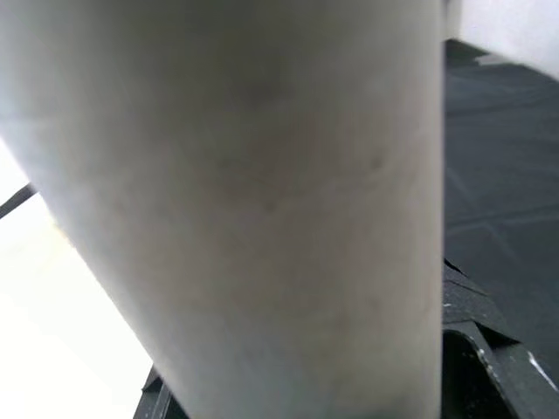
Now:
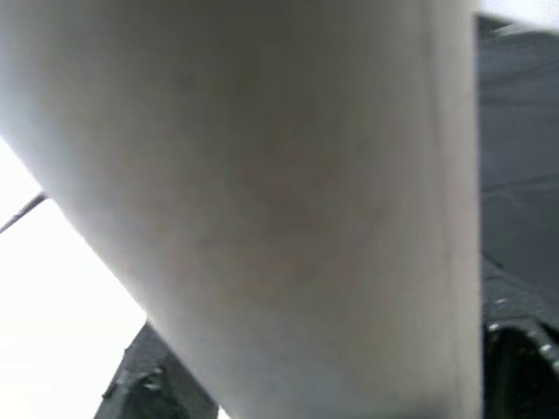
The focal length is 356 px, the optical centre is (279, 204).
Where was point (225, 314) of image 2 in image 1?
out of view
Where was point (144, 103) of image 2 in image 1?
out of view
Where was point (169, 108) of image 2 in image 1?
out of view
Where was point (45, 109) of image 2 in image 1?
out of view
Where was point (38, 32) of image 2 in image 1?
out of view
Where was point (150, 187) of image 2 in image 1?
out of view
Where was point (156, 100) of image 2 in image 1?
out of view
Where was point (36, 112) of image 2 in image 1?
out of view
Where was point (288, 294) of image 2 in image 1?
out of view
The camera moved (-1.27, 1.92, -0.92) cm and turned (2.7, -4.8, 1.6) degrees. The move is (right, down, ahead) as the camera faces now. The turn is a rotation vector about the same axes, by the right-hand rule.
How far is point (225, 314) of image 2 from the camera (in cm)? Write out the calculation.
Same point in image 1: out of view, so can't triangulate
Depth ≈ 5.5 cm
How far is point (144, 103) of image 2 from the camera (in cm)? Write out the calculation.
Same point in image 1: out of view, so can't triangulate
Depth ≈ 4.1 cm
